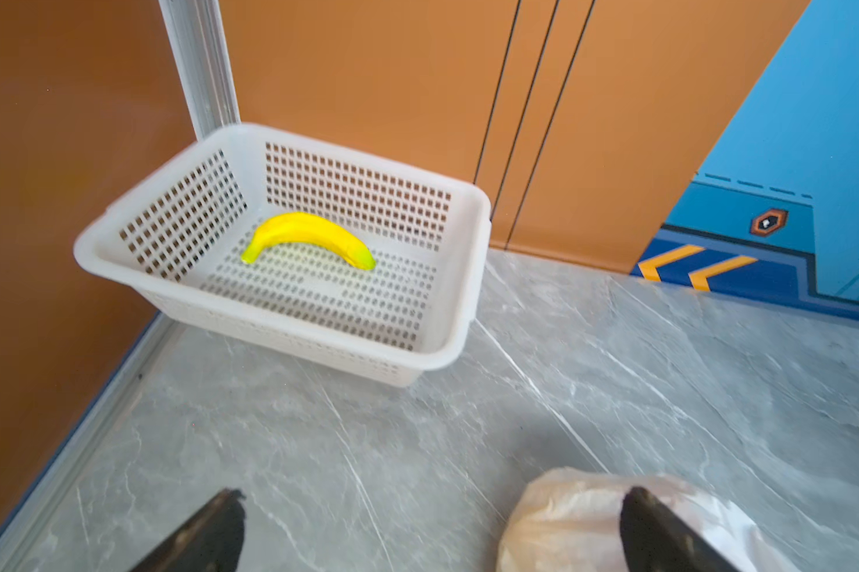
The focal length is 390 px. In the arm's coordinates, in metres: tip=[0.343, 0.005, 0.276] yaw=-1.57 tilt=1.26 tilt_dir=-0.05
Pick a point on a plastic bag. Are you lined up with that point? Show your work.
Plastic bag: pixel (559, 549)
Spot straight below the gripper: below the image
Gap right in the image ~ 0.114 m
Gap up in the image ~ 0.038 m
Image right, in the arm's axes = (cos(yaw), sin(yaw)) = (cos(-1.57), sin(-1.57)) = (0.001, -1.000)
Image up, in the arm's axes = (-sin(yaw), cos(yaw)) = (1.000, 0.001)
Move = gap right * image right + gap up * image up = 0.114 * (0.001, -1.000) + 0.038 * (1.000, 0.001) = (0.038, -0.114) m
Goal = tip + move = (0.343, 0.005) + (0.038, -0.114) = (0.381, -0.109) m
Length of the move = sqrt(0.038**2 + (-0.114)**2) = 0.120 m
Lined up (within 0.02 m)? 0.120 >= 0.02, so no
